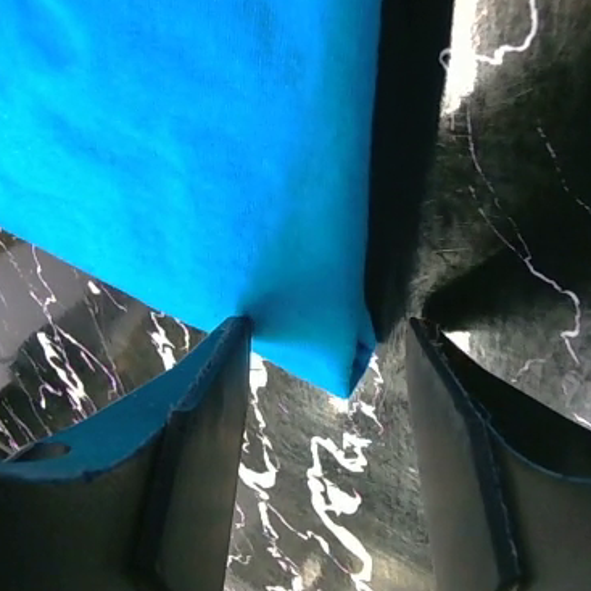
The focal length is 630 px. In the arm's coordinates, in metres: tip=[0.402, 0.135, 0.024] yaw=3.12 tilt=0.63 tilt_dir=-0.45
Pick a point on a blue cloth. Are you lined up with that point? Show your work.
Blue cloth: pixel (113, 50)
Where the gripper would land if lowered vertically: (325, 328)
Error right in the image ≈ -0.043 m
Error up in the image ≈ 0.062 m
Image right, in the arm's axes = (cos(yaw), sin(yaw)) = (cos(3.12), sin(3.12)) = (-1.000, 0.022)
Image up, in the arm's axes = (-sin(yaw), cos(yaw)) = (-0.022, -1.000)
Move = error right · image right + error up · image up = -0.043 · (-1.000, 0.022) + 0.062 · (-0.022, -1.000) = (0.042, -0.063) m
Target = tip + move = (0.402, 0.135) + (0.042, -0.063) = (0.444, 0.072) m
Distance to move = √(0.042² + (-0.063)²) = 0.076 m
Lined up (within 0.02 m)? 0.076 ≥ 0.02, so no
